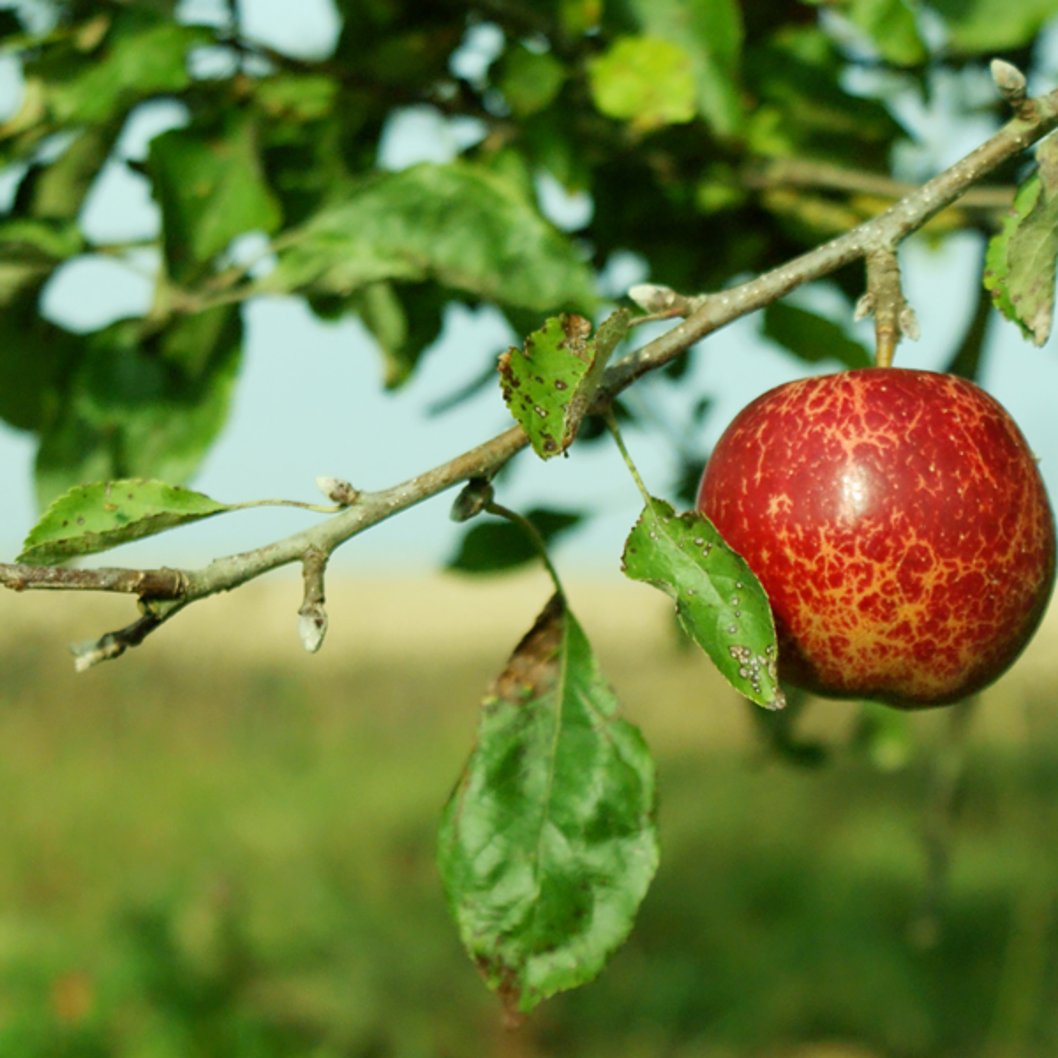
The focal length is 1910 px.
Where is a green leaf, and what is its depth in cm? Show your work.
Pixel: (551, 822)
Opposite edges: (528, 1009), (561, 600)
Apparent span = √((561 − 528)² + (1009 − 600)²) = 410 px
Actual span ≈ 7.6 cm
Distance = focal length × actual span ÷ apparent span = 1910 × 7.6 ÷ 410 = 35.4 cm
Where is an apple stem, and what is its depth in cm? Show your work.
Pixel: (887, 305)
Opposite edges: (880, 247), (893, 365)
Apparent span = √((893 − 880)² + (365 − 247)²) = 119 px
Actual span ≈ 2.3 cm
Distance = focal length × actual span ÷ apparent span = 1910 × 2.3 ÷ 119 = 36.9 cm
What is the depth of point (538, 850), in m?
0.35
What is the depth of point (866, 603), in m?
0.36
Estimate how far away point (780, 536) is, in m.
0.37
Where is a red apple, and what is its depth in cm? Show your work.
Pixel: (887, 529)
Opposite edges: (759, 397), (1011, 662)
Apparent span = √((1011 − 759)² + (662 − 397)²) = 366 px
Actual span ≈ 7.0 cm
Distance = focal length × actual span ÷ apparent span = 1910 × 7.0 ÷ 366 = 36.5 cm
